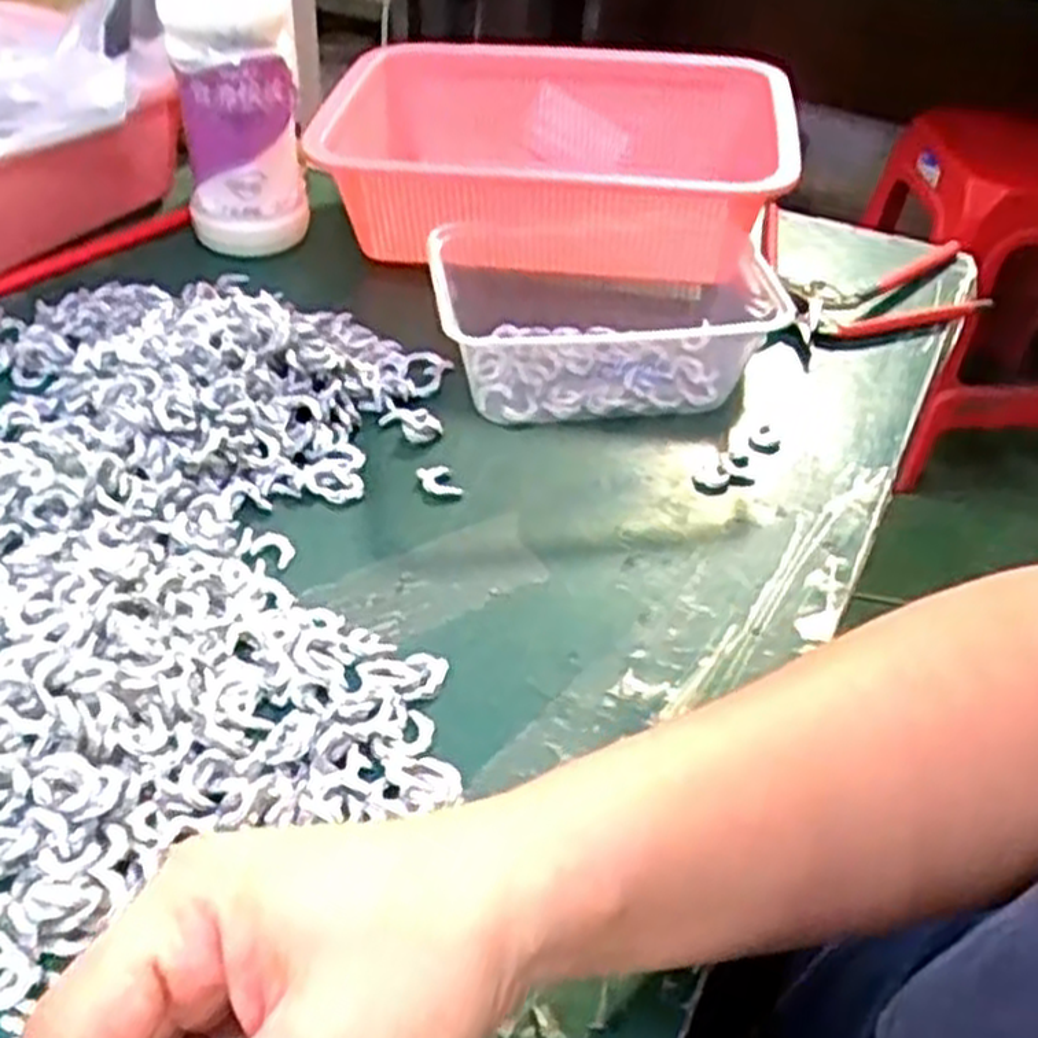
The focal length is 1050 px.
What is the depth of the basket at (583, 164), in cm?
63.3
